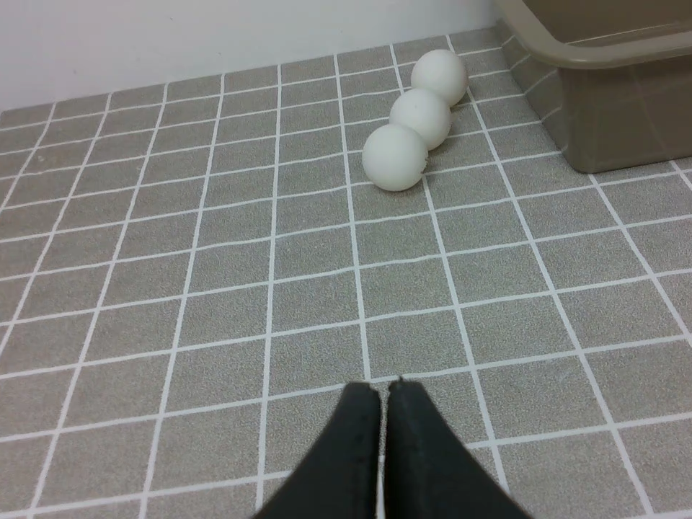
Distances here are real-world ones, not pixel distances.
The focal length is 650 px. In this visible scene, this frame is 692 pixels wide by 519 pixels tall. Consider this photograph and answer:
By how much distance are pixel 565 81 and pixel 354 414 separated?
0.270 metres

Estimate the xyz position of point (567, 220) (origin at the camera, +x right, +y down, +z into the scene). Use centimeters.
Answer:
(12.2, -2.2, 35.5)

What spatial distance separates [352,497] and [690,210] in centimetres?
33.3

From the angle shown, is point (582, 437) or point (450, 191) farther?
point (450, 191)

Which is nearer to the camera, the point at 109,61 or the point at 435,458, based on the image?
the point at 435,458

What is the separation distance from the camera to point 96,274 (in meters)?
0.373

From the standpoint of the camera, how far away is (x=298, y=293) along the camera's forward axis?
33.9 cm

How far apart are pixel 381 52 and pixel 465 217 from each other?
23.8 centimetres

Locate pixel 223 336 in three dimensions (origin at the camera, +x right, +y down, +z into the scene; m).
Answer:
(-0.060, 0.038, 0.322)

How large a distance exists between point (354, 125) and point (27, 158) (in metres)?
0.239

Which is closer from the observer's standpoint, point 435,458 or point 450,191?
point 435,458

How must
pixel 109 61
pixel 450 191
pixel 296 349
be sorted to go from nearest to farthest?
pixel 296 349 → pixel 450 191 → pixel 109 61

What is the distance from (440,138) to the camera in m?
0.419

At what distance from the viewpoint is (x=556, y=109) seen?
1.178ft

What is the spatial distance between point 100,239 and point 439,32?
331 mm

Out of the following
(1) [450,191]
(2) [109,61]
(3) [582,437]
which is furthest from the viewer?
(2) [109,61]

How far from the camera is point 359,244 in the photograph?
1.191 feet

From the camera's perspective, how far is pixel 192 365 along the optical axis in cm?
31.1

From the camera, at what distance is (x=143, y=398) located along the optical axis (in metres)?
0.300

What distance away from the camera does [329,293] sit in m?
0.336

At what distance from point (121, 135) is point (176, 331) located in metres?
0.225

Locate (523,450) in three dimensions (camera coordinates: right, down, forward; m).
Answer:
(0.069, 0.075, 0.252)

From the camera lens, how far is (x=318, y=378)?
0.295 m
